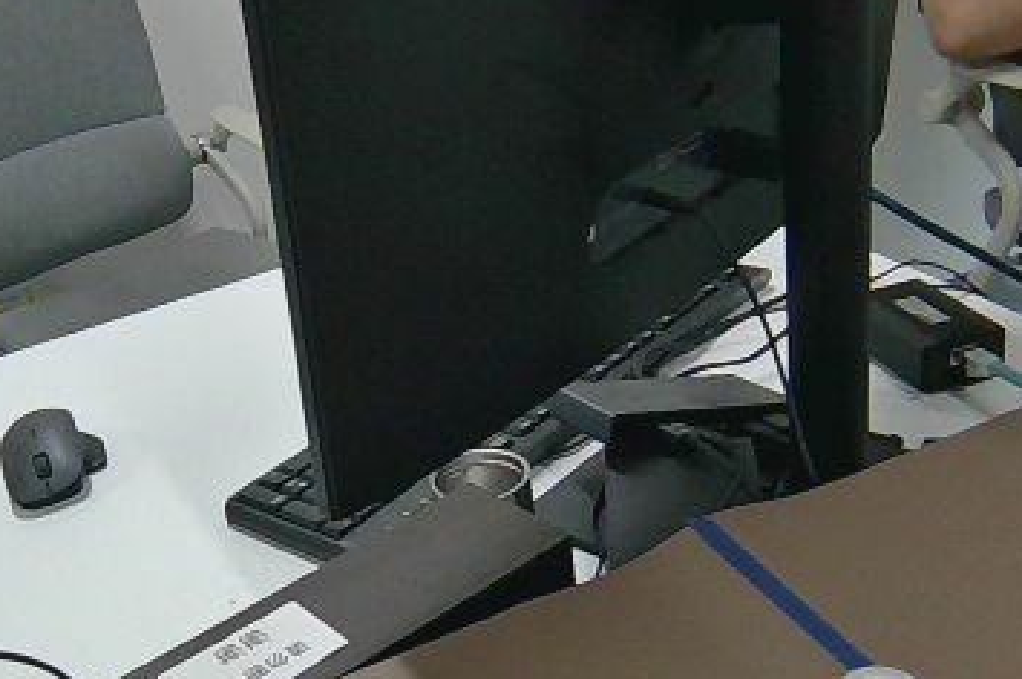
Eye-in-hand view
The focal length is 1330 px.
For a 20 cm opening, is the computer mouse narrow enough? Reply YES or NO.
Answer:
YES
Straight-line distance, the keyboard at pixel (280, 510) to the computer mouse at pixel (50, 458)? No need to be exact.
Answer:
about 19 cm
Range to the keyboard? No need to be exact.
Answer:
about 83 cm
